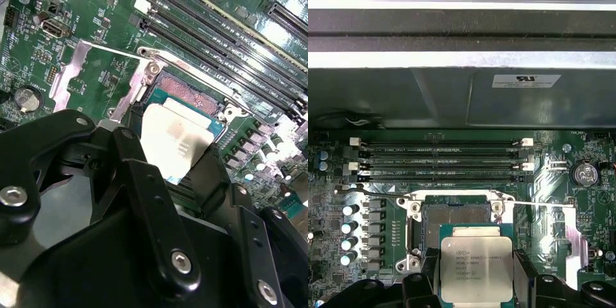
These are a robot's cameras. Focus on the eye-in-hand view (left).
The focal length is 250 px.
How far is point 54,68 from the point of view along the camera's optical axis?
196mm

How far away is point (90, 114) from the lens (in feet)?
0.71

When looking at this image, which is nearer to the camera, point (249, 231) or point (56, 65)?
point (249, 231)

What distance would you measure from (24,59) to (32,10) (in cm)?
3.7

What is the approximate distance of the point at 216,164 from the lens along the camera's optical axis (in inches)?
5.41

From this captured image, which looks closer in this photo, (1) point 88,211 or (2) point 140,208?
(2) point 140,208

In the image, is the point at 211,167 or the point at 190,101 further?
the point at 190,101

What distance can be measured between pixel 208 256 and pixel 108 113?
6.39 inches

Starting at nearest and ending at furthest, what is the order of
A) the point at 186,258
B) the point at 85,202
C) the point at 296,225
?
1. the point at 186,258
2. the point at 85,202
3. the point at 296,225

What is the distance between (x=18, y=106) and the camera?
0.21m

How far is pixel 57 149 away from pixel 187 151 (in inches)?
3.25

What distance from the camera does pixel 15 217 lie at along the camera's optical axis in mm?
58

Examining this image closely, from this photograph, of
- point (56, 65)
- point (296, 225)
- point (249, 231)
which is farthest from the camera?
point (296, 225)

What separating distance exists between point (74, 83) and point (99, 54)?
1.27 inches

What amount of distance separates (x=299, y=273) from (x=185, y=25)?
0.513 ft

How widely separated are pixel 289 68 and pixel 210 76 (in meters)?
0.06

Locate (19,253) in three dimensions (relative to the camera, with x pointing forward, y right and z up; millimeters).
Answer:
(60, -32, -24)

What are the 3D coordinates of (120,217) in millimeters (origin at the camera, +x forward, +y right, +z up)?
(76, -10, -19)

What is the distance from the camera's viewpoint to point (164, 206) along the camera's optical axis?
78 millimetres

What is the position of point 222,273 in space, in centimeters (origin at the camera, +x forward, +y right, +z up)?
(7.5, 2.0, -3.5)

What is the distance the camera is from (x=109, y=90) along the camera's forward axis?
20.5 centimetres

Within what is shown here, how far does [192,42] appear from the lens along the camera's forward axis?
0.587ft

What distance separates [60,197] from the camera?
208mm
